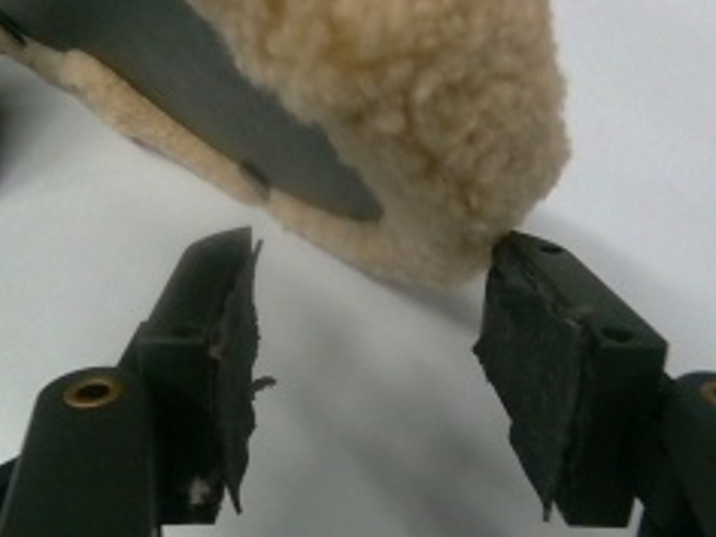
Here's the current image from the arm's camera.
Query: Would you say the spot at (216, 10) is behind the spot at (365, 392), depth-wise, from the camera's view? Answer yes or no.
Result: No
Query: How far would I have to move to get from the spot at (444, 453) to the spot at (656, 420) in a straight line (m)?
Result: About 0.076 m
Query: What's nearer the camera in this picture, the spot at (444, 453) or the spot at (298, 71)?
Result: The spot at (298, 71)
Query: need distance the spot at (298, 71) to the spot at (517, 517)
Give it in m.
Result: About 0.108 m
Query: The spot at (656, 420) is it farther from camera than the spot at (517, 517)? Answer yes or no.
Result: No
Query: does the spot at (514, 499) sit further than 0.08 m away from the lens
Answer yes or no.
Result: Yes
